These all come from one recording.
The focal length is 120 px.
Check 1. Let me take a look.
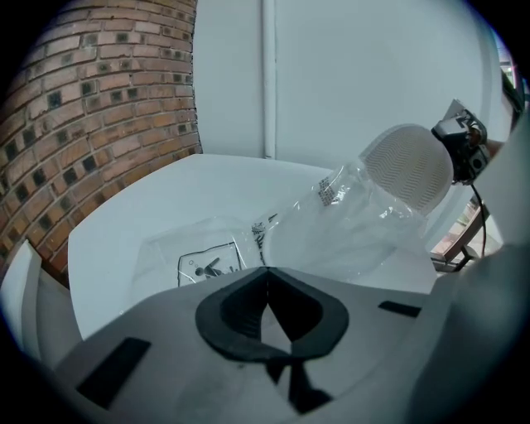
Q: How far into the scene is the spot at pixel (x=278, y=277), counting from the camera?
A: 8.6 cm
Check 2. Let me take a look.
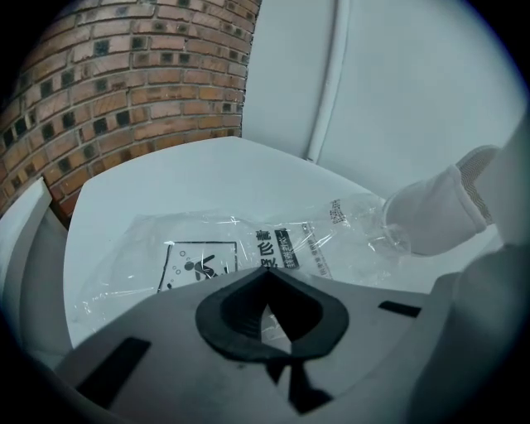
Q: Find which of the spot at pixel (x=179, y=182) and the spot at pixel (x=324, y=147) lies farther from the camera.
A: the spot at pixel (x=324, y=147)
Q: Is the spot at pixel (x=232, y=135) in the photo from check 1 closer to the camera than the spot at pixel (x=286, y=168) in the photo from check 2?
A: no
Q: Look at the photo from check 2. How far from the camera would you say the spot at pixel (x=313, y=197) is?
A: 23.5 cm
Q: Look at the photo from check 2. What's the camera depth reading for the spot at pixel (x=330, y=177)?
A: 34.2 cm
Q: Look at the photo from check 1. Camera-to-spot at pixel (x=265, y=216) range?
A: 19.8 cm
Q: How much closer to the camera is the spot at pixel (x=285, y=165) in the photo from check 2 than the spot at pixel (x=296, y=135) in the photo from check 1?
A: 8.7 cm
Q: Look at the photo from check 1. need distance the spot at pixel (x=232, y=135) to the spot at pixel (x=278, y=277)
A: 59.0 cm
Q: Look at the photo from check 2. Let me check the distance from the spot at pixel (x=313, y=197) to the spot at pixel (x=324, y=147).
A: 29.2 cm
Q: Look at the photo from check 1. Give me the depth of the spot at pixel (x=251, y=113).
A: 42.1 cm
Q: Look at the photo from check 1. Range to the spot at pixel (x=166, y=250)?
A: 13.7 cm
